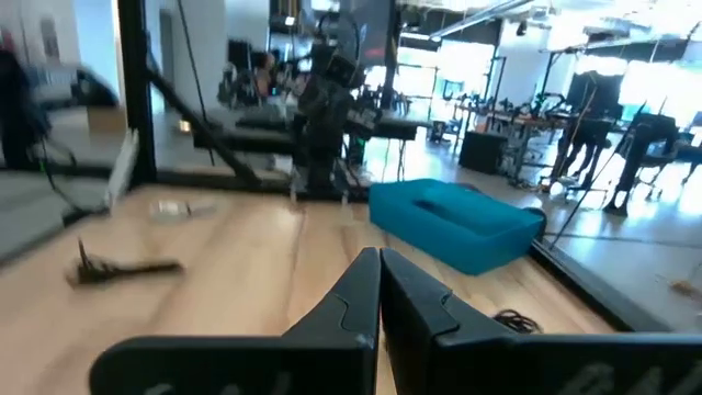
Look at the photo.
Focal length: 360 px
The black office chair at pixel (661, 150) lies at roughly 3.560 m from the camera.
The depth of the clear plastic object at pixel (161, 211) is 0.596 m.
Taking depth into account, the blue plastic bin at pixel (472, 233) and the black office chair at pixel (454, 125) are 4.533 m apart.
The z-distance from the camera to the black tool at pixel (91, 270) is 0.402 m.
